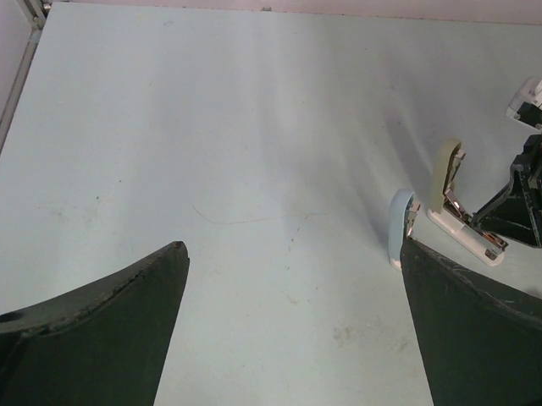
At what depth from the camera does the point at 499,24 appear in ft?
2.154

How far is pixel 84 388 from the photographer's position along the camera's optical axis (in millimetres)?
80

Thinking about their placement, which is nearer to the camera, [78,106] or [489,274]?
[489,274]

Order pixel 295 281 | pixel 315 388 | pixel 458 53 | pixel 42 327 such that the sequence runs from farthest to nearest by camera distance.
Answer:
pixel 458 53, pixel 295 281, pixel 315 388, pixel 42 327

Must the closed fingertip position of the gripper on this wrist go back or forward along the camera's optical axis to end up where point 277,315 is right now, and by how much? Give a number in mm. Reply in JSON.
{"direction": "forward", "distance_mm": 239}

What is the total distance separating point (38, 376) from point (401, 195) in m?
0.326

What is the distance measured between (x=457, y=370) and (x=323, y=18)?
0.651m

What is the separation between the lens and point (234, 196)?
45.3cm

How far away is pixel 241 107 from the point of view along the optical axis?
520mm

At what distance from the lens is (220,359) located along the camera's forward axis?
1.203 feet

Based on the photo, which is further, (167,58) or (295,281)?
(167,58)

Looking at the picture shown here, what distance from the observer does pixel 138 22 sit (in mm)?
593

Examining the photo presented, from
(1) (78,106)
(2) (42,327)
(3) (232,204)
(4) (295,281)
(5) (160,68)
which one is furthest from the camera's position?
(5) (160,68)

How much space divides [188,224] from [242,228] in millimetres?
63

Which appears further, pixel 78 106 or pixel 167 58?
pixel 167 58

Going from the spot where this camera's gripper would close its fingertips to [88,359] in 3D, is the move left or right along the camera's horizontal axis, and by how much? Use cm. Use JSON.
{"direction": "left", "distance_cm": 4.9}

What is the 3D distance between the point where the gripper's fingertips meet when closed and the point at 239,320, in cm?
26.1

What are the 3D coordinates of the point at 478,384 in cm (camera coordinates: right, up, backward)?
(4.9, -4.3, -8.1)

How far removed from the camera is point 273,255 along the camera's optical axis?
0.420 meters

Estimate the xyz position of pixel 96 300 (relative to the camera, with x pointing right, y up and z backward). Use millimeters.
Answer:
(-41, -23, -88)

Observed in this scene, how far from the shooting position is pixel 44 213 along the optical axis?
1.422 ft

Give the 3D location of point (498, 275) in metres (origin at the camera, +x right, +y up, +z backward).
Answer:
(0.277, -0.088, -0.420)

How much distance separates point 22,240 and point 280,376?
31.6cm

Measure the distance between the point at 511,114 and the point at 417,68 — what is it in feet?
1.061

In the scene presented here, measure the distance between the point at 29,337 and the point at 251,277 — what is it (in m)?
0.348

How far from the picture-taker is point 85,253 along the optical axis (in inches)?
16.24

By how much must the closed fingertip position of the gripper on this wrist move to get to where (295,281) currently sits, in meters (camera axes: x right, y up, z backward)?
(0.019, -0.070, -0.257)
